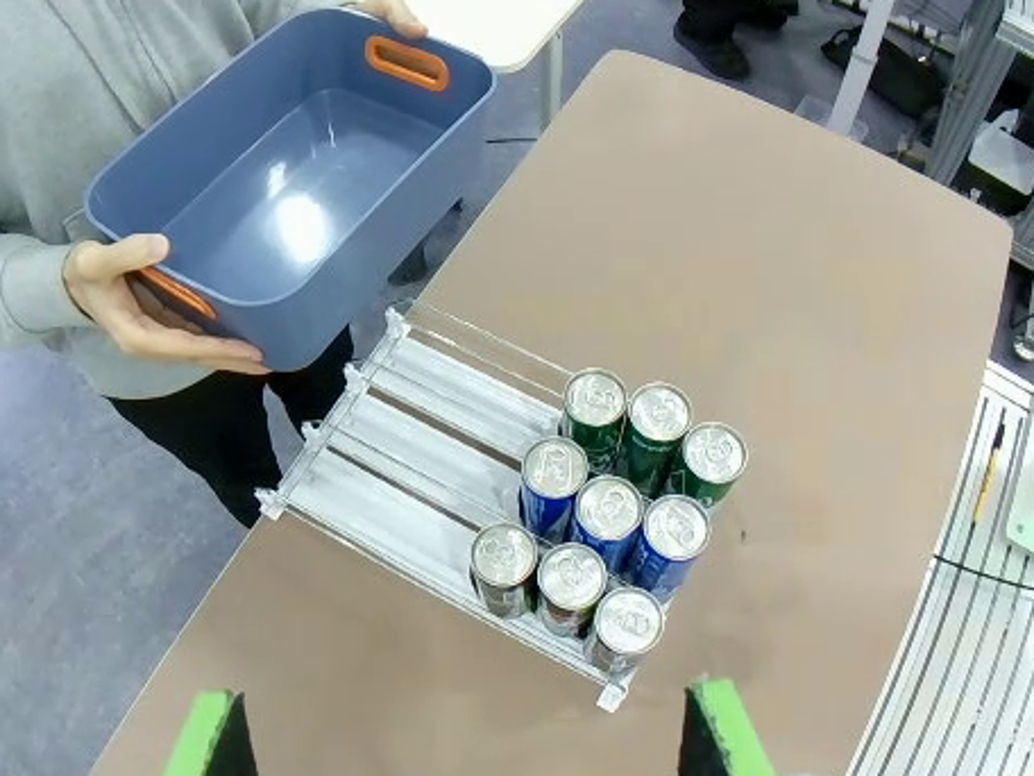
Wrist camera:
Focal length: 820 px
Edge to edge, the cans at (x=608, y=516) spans 56 millimeters.
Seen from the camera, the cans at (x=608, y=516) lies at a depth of 602 millimeters.
